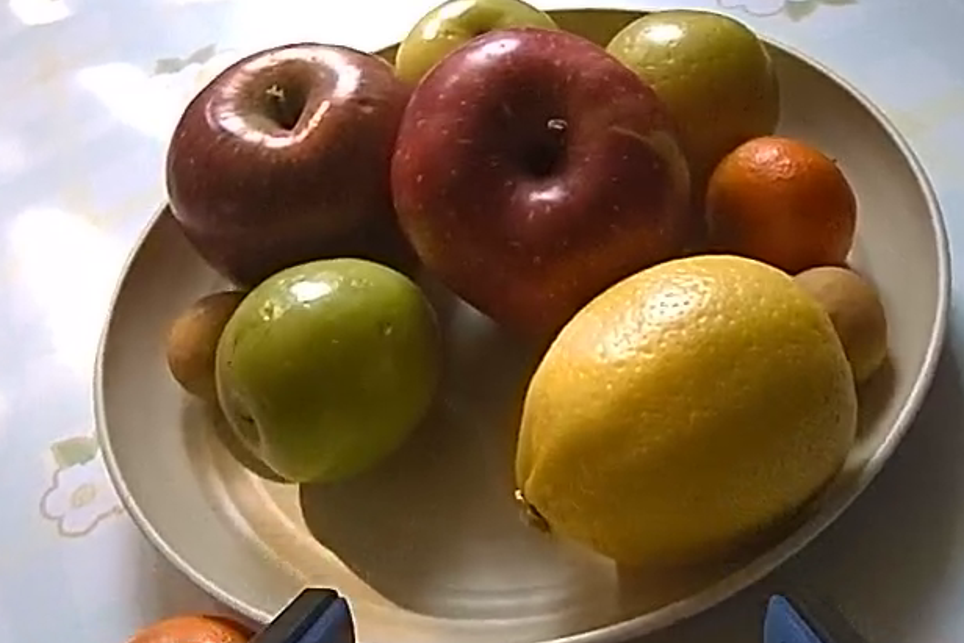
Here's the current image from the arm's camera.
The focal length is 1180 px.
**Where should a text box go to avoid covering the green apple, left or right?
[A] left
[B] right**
B

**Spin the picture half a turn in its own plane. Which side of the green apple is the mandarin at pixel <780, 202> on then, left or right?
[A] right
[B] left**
B

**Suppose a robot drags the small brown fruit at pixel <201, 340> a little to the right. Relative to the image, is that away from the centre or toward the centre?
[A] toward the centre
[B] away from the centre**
A

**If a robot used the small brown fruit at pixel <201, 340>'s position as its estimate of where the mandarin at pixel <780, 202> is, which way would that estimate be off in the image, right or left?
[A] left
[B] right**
A

